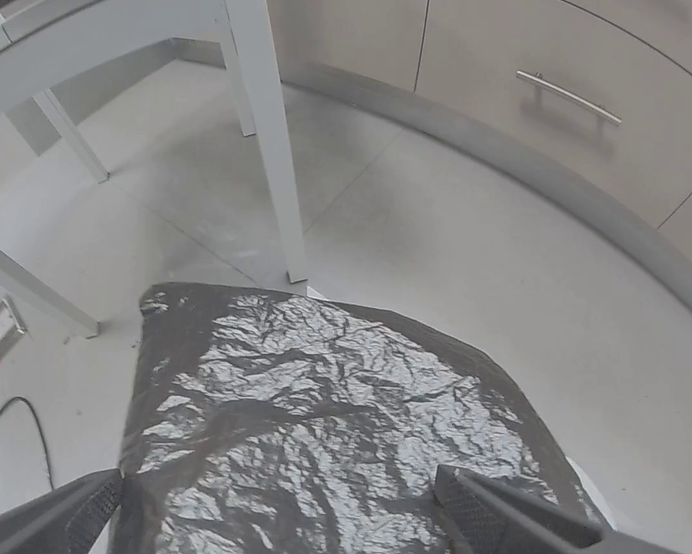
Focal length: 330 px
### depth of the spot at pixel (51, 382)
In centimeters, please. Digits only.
36.0

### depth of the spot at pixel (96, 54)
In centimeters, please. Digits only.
14.9

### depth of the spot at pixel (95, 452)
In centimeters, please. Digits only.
32.0

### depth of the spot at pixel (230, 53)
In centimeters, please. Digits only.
49.1

